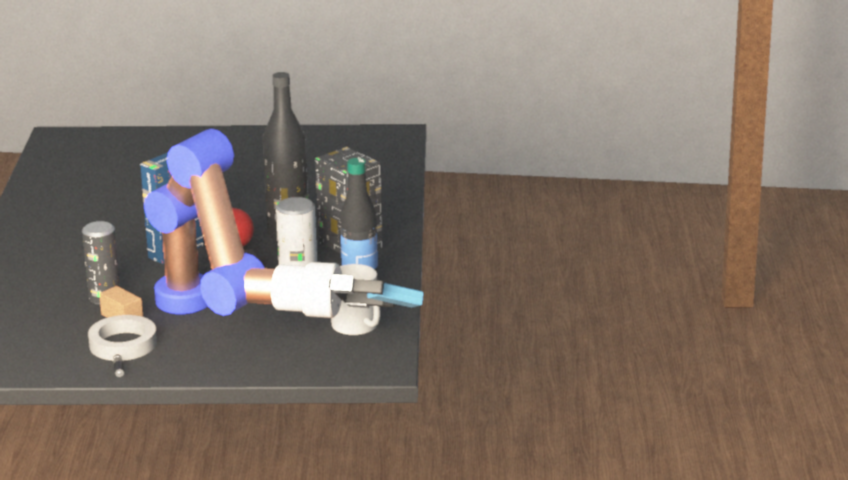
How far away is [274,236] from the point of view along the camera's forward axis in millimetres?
3577

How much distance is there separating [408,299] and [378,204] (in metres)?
0.460

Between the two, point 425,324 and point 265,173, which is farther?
point 425,324

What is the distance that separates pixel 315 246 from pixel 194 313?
25.1 cm

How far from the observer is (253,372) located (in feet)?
10.351

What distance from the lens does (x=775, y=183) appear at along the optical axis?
18.545 feet

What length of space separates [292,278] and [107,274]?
1.353 feet

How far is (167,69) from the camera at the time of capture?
5761mm

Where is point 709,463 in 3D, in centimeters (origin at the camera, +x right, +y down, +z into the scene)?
(62.2, 48.7, 437.9)

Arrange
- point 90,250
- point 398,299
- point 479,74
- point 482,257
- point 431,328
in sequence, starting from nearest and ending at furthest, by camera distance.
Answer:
1. point 398,299
2. point 90,250
3. point 431,328
4. point 482,257
5. point 479,74

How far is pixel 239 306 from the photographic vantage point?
10.206 ft

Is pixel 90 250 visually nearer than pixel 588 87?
Yes

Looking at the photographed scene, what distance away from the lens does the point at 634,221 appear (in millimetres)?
5469

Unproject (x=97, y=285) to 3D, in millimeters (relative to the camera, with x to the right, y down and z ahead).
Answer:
(-543, 76, 3343)

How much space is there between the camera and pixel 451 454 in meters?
4.427

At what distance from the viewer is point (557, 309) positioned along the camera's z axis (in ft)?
16.480

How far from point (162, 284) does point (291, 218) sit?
24.3 centimetres
